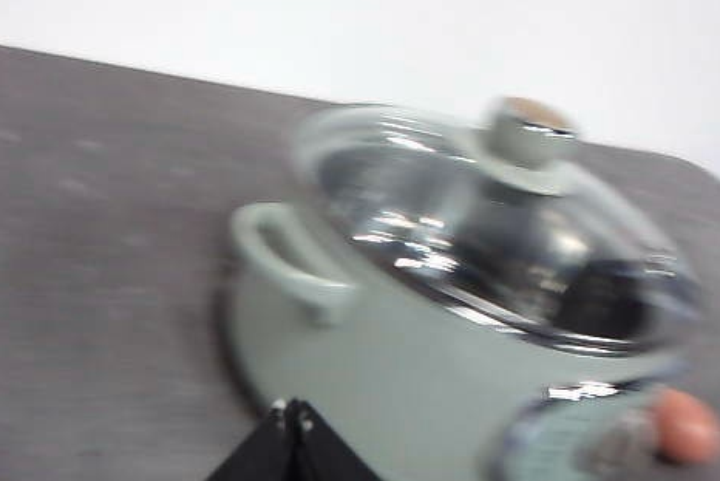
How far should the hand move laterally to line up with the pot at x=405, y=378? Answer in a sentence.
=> The lateral move that lines the hand up with the pot at x=405, y=378 is 2.1 inches to the right.
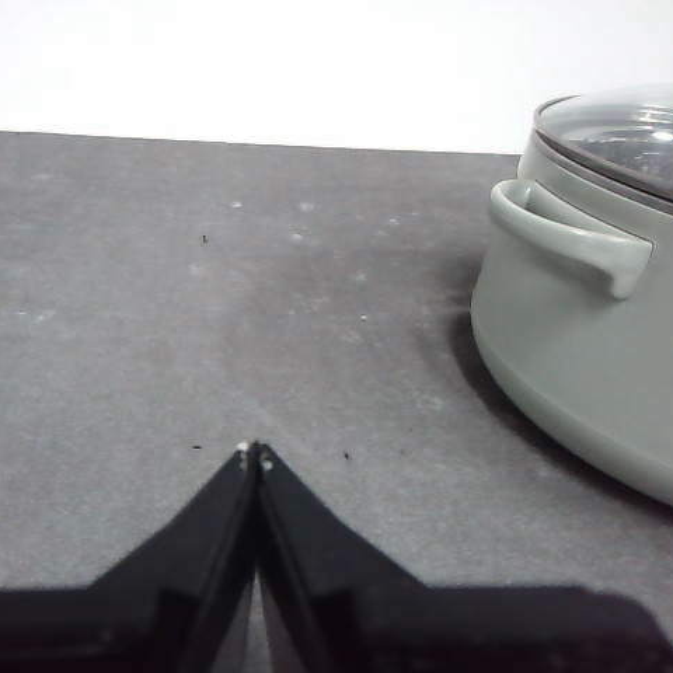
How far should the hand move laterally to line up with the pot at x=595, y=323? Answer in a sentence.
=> The lateral move that lines the hand up with the pot at x=595, y=323 is 5.7 inches to the right.
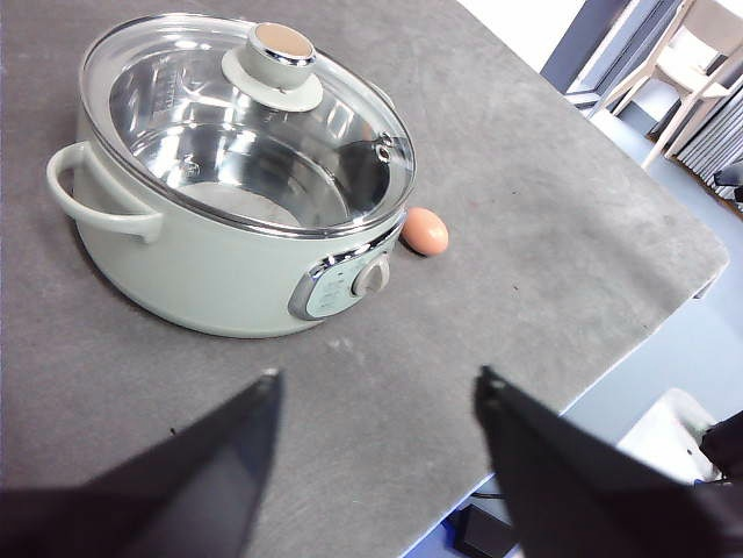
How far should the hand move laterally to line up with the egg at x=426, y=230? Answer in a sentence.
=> The lateral move that lines the hand up with the egg at x=426, y=230 is 1.9 inches to the right.
